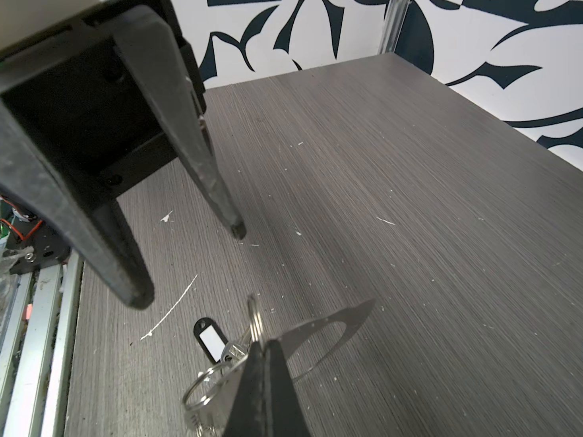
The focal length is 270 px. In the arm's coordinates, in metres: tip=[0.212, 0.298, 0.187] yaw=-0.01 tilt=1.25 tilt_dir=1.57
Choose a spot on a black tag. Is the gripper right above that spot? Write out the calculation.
Black tag: at (210, 341)
Going straight down, the gripper lands at: (274, 429)
Error right in the image ≈ -0.063 m
Error up in the image ≈ 0.063 m
Image right, in the arm's axes = (cos(yaw), sin(yaw)) = (cos(-0.01), sin(-0.01)) = (1.000, -0.010)
Image up, in the arm's axes = (-sin(yaw), cos(yaw)) = (0.010, 1.000)
Move = error right · image right + error up · image up = -0.063 · (1.000, -0.010) + 0.063 · (0.010, 1.000) = (-0.062, 0.064) m
New position = tip + move = (0.212, 0.298) + (-0.062, 0.064) = (0.150, 0.362) m
Distance to move = √((-0.062)² + 0.064²) = 0.089 m
Lined up (within 0.02 m)? 0.089 ≥ 0.02, so no
